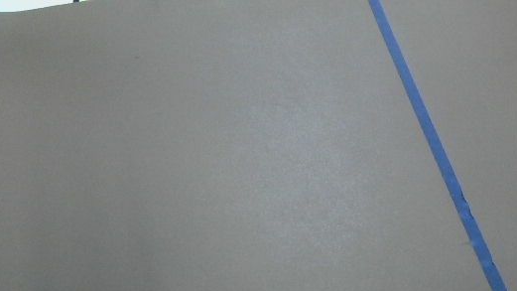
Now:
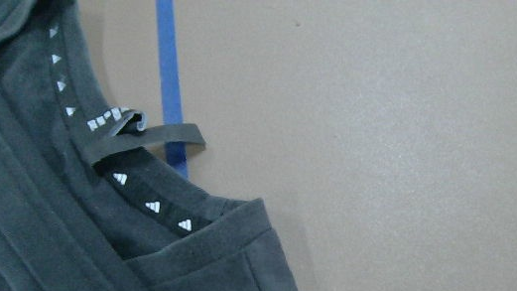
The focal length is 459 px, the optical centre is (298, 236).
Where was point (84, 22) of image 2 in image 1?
out of view
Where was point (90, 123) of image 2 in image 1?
out of view
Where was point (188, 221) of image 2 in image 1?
out of view
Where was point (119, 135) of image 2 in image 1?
out of view
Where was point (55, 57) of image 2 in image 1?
out of view
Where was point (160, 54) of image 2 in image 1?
out of view
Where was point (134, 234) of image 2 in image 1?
out of view
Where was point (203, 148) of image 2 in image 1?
out of view
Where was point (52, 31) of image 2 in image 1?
out of view
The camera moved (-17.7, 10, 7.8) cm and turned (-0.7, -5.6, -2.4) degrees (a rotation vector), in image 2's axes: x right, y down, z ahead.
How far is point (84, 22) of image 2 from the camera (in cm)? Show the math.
Match in image 1: out of view, so can't triangulate
Estimated depth ≈ 26.6 cm
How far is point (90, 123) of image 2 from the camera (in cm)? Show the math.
Match in image 1: out of view, so can't triangulate
Estimated depth ≈ 22.4 cm
